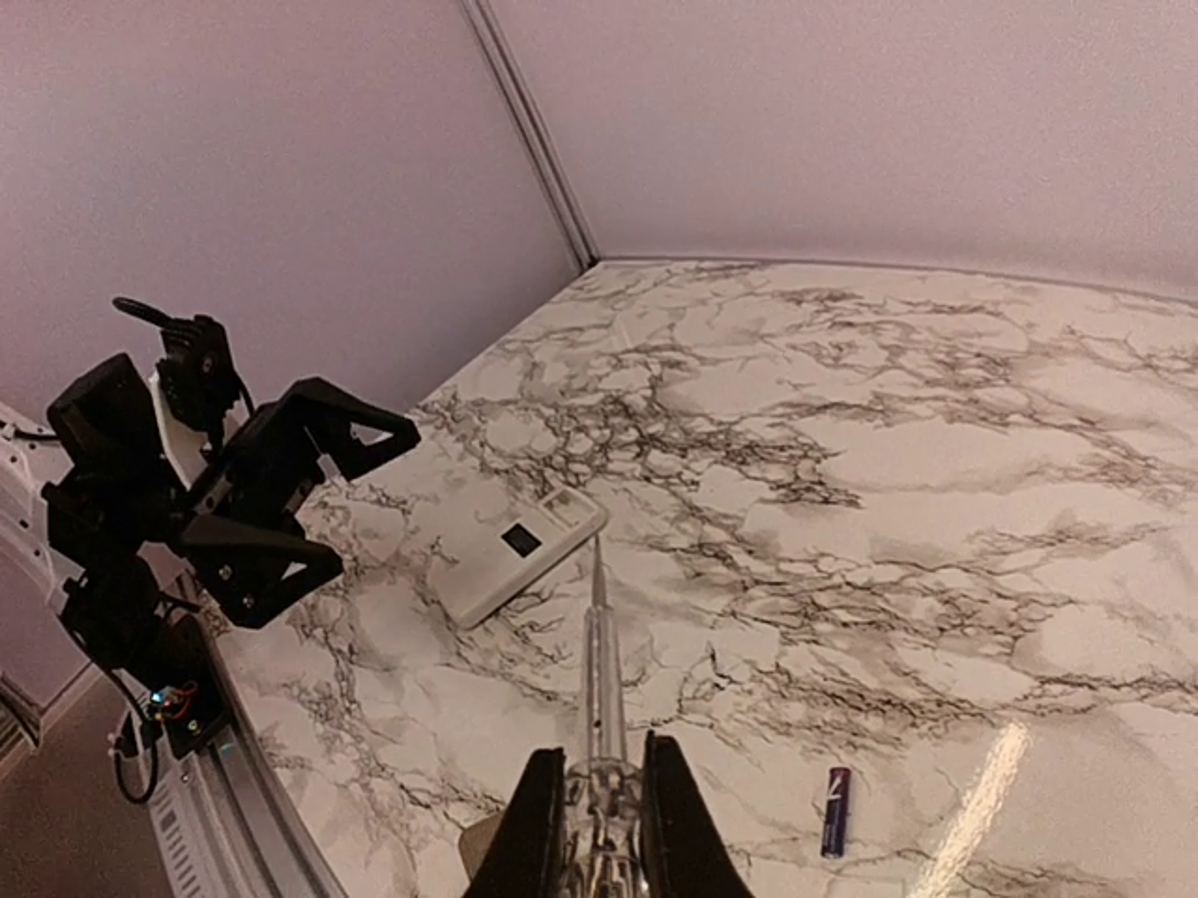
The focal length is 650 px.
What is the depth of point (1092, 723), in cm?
21.8
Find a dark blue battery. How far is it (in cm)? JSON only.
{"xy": [837, 777], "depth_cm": 25.6}
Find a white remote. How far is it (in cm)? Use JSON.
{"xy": [496, 565], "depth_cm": 45.3}
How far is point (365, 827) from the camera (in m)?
0.329
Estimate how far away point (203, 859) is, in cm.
33.5
